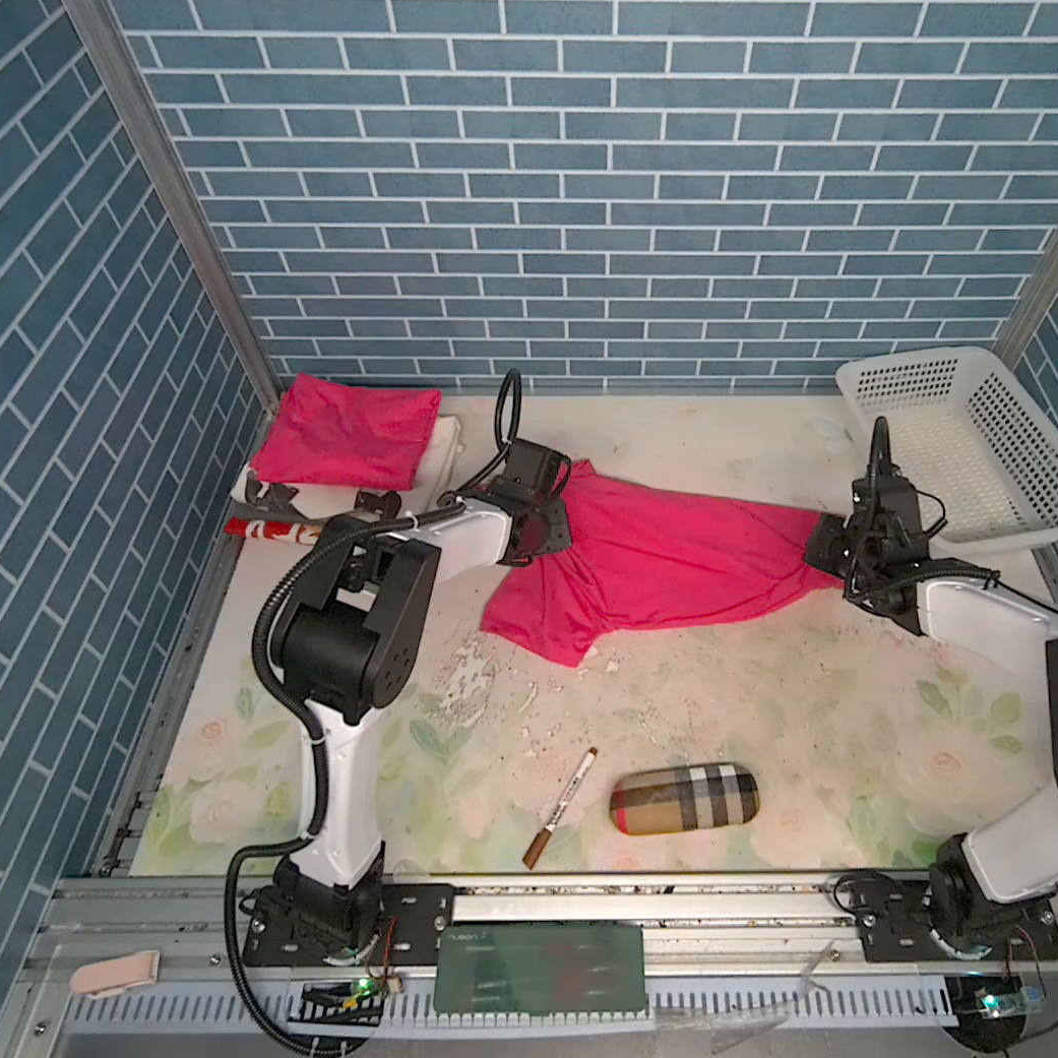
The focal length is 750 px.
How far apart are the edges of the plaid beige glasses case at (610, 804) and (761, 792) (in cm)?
16.5
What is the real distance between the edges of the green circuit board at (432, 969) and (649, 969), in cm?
20.5
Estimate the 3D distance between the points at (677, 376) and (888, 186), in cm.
42.3
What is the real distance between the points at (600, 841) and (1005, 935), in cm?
39.6
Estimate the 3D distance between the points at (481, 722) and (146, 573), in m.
0.45
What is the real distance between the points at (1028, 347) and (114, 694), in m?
1.35
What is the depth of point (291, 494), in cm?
101.7
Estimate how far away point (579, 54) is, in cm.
85.8
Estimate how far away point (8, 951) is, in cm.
71.1
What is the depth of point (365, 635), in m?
0.55
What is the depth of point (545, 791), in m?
0.84
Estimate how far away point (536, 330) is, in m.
1.17
